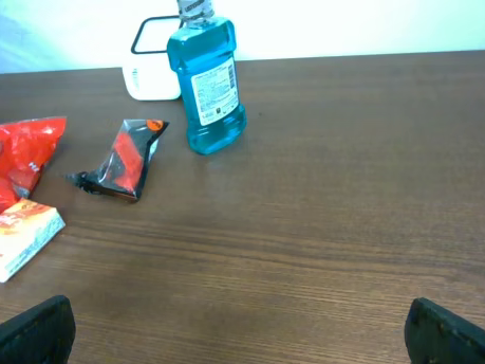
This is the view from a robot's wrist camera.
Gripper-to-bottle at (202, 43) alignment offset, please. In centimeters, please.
left by 4; up by 6
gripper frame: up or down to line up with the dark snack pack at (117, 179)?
down
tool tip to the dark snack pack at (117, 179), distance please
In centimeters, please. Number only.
29
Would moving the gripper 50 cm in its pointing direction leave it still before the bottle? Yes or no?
No.
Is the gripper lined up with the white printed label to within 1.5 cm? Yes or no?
No.
